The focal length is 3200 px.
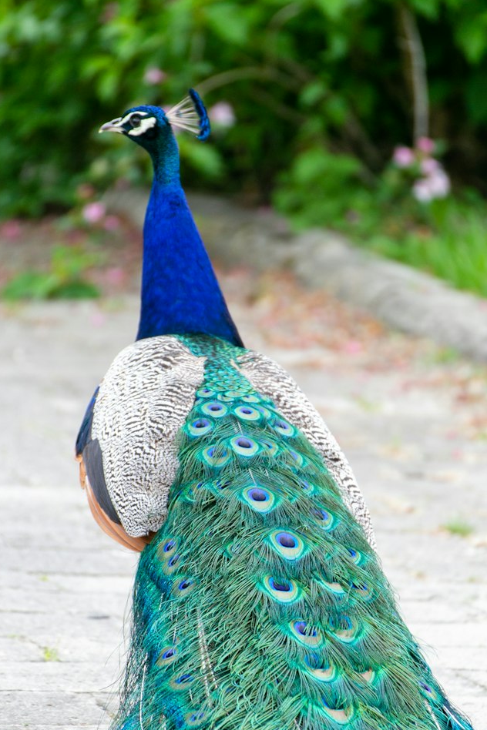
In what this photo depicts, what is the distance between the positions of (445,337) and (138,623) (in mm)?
9652

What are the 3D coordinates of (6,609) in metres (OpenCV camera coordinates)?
(-0.59, 0.61, 8.02)

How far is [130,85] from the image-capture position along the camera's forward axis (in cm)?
1965

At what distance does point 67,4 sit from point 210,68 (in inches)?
70.7

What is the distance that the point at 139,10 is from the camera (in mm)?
18720

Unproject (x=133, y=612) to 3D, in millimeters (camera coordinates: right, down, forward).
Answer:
(-204, 461, 5939)

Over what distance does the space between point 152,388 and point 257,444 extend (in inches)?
19.2

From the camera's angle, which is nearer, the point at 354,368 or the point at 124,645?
the point at 124,645

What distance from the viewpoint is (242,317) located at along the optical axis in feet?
57.0

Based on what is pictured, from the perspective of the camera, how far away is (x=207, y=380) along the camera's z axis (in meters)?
6.58

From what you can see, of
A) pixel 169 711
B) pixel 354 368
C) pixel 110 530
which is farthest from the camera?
pixel 354 368

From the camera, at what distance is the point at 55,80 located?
776 inches

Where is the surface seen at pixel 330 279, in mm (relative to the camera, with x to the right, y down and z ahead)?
(488, -475, 17853)

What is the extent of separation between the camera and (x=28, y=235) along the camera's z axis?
878 inches

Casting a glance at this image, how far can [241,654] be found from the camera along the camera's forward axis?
5242mm

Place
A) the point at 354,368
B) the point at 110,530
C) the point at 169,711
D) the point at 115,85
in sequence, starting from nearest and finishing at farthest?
the point at 169,711
the point at 110,530
the point at 354,368
the point at 115,85

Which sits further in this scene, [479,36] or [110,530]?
[479,36]

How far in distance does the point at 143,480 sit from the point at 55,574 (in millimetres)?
2653

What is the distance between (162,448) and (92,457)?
22.4 inches

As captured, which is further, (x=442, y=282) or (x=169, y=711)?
(x=442, y=282)

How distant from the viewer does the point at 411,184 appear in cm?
1967

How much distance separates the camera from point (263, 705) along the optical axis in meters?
5.06

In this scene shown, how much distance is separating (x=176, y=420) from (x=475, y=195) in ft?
43.2
